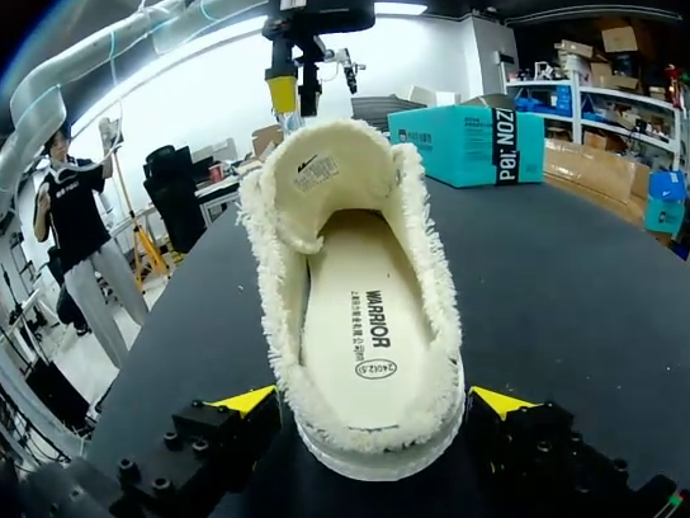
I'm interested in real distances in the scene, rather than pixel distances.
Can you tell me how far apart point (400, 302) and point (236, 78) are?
3674 millimetres

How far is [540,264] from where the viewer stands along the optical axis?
192 millimetres

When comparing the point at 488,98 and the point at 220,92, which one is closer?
the point at 488,98

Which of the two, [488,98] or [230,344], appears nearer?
[230,344]

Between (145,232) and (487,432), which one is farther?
(145,232)

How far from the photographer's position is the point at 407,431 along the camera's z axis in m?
0.062

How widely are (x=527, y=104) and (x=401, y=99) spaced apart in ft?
5.006

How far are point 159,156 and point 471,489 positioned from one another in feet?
7.407

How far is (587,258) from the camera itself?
185 millimetres

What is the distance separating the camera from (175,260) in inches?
94.18

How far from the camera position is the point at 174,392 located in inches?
5.50

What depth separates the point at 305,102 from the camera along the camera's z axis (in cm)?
30.3

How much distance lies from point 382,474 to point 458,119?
1.468 feet

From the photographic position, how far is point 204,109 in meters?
2.681

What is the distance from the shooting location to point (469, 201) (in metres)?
0.356

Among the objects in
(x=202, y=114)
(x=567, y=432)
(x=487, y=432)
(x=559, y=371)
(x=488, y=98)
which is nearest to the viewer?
(x=567, y=432)

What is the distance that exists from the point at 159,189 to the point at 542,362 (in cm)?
223.0

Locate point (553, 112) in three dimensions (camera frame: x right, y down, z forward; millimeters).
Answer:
(2143, -1676, 1875)

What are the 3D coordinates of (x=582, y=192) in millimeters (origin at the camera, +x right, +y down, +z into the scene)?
(686, -225, 534)

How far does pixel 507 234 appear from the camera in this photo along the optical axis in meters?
0.251

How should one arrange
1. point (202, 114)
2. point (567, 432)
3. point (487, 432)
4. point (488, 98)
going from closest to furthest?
point (567, 432)
point (487, 432)
point (488, 98)
point (202, 114)

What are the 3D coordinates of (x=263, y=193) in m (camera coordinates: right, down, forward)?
(-0.039, -0.031, 0.119)

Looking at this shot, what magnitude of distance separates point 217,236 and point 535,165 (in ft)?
1.999
